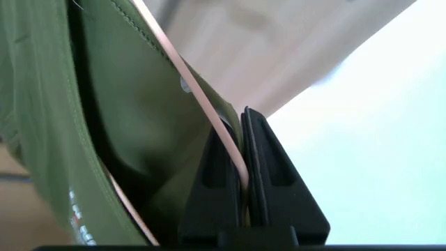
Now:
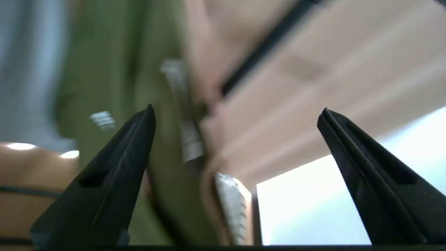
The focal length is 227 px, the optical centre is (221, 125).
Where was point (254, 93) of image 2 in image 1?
[210, 41]
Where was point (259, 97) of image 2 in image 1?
[215, 46]
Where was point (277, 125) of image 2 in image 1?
[236, 76]
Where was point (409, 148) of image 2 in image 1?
[338, 81]
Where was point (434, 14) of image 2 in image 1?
out of view
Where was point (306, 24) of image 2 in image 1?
out of view
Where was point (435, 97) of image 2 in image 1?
[352, 38]
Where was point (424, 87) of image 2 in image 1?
[341, 28]
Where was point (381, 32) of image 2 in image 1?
out of view
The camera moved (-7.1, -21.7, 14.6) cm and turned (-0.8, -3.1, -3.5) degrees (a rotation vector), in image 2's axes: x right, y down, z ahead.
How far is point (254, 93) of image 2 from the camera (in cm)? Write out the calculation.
Match in image 1: (210, 41)
Lens distortion: small
Without the rotation = (210, 41) rotated by (0.8, 3.1, 3.5) degrees = (228, 37)
Parallax in y = 37 - 93 = -56 px
Pixels from centre = 37 - 125 = -88 px
Depth = (focal length * move down - pixels from centre * move ahead) / parallax = (227 * (-21.7) - (-88) * 14.6) / (-56) = (-4925.9 - (-1284.8)) / (-56) = -3641.1 / (-56) = 65.0 cm
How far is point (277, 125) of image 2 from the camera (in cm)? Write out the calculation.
Match in image 1: (236, 76)
Lens distortion: small
Without the rotation = (236, 76) rotated by (0.8, 3.1, 3.5) degrees = (252, 74)
Parallax in y = 74 - 125 = -51 px
Pixels from centre = 74 - 125 = -51 px
Depth = (focal length * move down - pixels from centre * move ahead) / parallax = (227 * (-21.7) - (-51) * 14.6) / (-51) = (-4925.9 - (-744.6)) / (-51) = -4181.3 / (-51) = 82.0 cm
